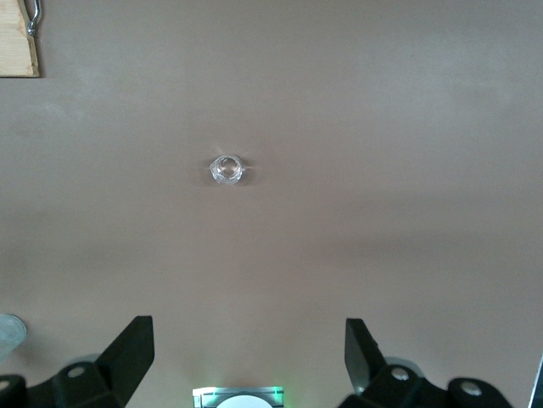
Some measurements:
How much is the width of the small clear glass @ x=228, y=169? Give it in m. 0.057
